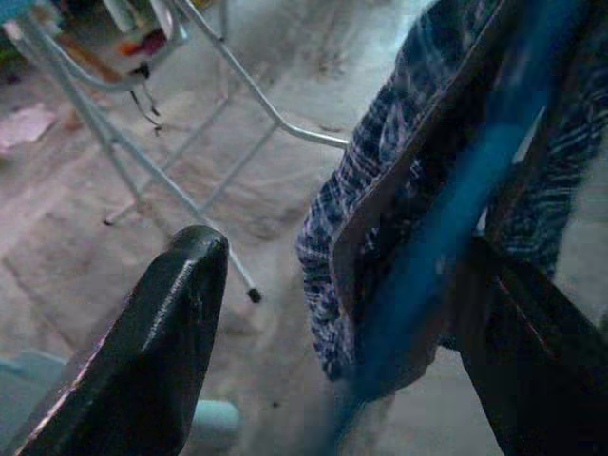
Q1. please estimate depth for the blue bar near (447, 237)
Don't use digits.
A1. Nine centimetres.

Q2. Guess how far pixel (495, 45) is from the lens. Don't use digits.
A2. Eight centimetres.

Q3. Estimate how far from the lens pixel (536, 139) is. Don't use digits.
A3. Eight centimetres.

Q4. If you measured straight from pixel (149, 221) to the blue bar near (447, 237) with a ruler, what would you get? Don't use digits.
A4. One hundred sixteen centimetres.

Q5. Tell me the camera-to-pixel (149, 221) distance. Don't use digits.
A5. One hundred thirteen centimetres.

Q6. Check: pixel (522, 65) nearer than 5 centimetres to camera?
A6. No.

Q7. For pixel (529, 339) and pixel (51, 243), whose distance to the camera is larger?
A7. Pixel (51, 243).

